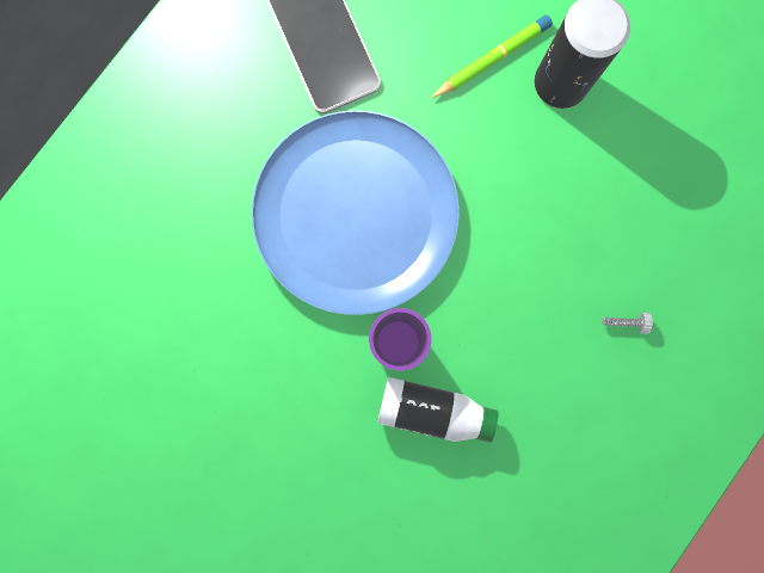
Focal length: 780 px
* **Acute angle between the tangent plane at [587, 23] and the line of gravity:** 90 deg
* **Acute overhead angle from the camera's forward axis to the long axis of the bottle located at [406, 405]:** 77 deg
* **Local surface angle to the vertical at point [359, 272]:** 90 deg
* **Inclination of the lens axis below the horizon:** 84 deg
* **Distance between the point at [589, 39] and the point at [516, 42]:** 13.6 cm
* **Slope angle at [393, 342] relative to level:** 0 deg
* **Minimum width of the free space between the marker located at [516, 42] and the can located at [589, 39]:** 2.4 cm
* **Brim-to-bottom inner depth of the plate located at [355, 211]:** 1.5 cm
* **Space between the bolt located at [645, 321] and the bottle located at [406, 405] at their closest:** 12.8 cm
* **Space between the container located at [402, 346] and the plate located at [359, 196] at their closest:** 0.7 cm
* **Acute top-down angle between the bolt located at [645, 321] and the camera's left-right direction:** 3 deg
